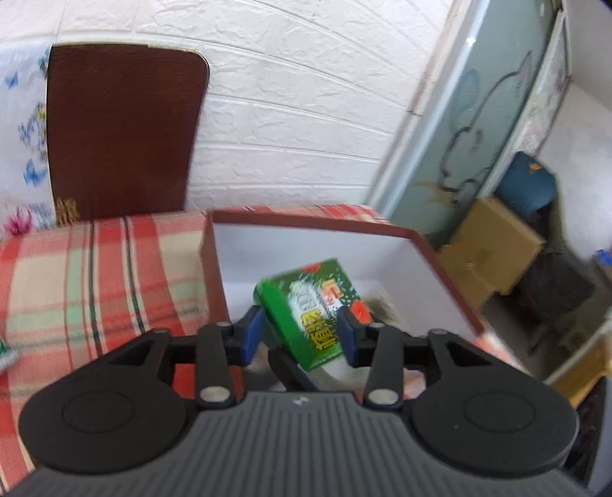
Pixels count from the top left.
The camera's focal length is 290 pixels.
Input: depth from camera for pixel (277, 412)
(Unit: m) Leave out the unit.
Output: 0.056
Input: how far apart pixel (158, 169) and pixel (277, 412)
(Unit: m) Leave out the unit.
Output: 0.347
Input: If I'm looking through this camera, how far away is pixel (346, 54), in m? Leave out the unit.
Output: 0.371
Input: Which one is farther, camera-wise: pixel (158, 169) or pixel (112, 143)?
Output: pixel (158, 169)
